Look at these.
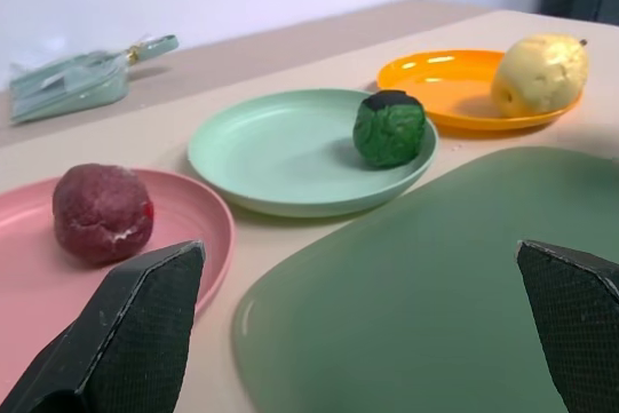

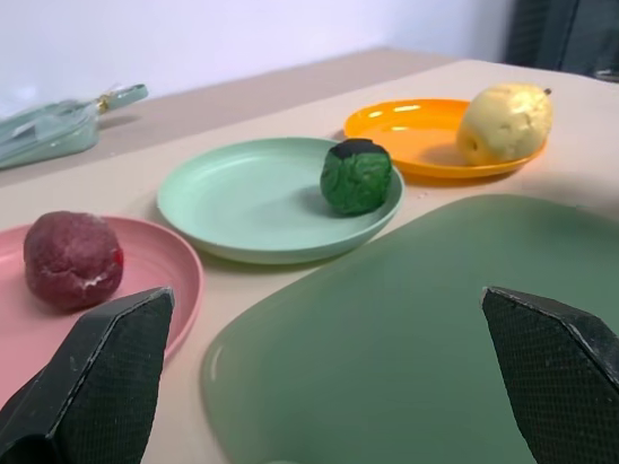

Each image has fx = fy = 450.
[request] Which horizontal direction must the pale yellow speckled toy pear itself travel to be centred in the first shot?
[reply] left
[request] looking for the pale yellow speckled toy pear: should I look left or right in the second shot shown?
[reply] right
